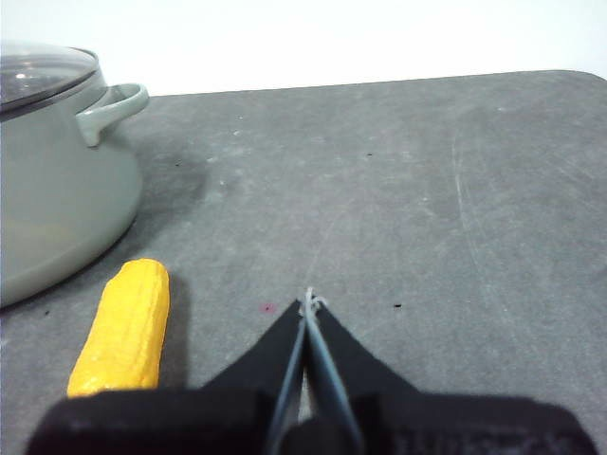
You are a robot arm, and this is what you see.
1. Estimate depth: pixel [577, 65]. Answer in centimeters. Answer in JSON.
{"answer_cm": 69.2}
2. At what distance from the camera does the corn at [124, 327] appear (centimeters)? Answer in JSON.
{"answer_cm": 23.7}
3. Estimate the distance between the camera and pixel [446, 89]. Answer in centimeters. Answer in JSON.
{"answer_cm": 66.0}
4. depth of pixel [521, 155]
Answer in centimeters. Answer in JSON.
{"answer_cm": 45.7}
5. Can you tell me which is farther away, pixel [209, 185] or pixel [432, 212]? Answer in JSON.
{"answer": "pixel [209, 185]"}
6. Which is farther away in this picture, pixel [590, 137] or pixel [214, 334]? Answer in JSON.
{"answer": "pixel [590, 137]"}
7. How far is pixel [577, 65] located from pixel [432, 212] (centimeters)? Answer in JSON.
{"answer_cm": 51.3}
